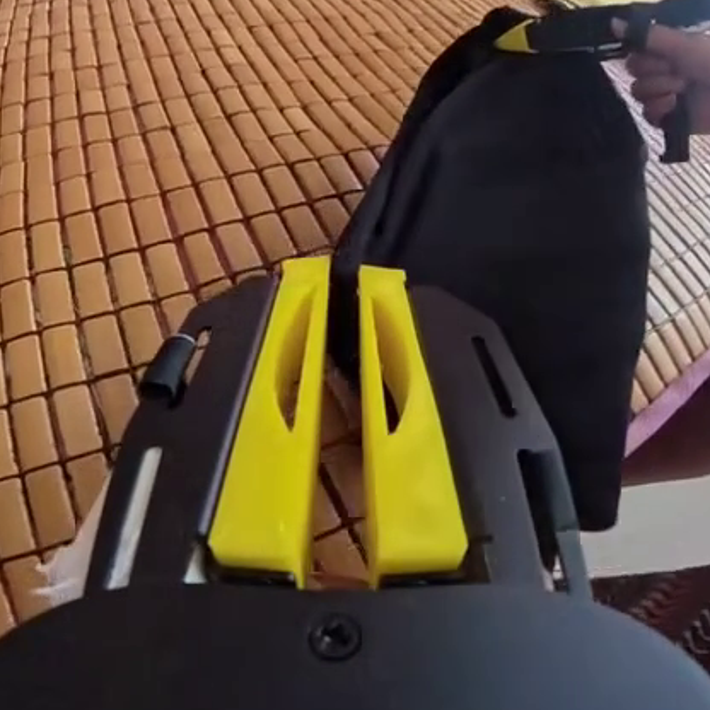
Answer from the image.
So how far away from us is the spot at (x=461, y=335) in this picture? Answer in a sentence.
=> The camera is 9.9cm from the spot at (x=461, y=335).
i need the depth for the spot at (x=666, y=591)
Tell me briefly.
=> About 36.5cm from the camera.
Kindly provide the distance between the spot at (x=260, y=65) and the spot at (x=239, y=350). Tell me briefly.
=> Around 37.8cm, point to point.
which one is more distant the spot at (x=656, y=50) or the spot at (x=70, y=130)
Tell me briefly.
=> the spot at (x=70, y=130)
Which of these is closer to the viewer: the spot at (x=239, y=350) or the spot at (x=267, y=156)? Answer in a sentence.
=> The spot at (x=239, y=350) is closer to the camera.
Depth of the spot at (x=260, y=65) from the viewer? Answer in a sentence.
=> Its depth is about 36.8cm.
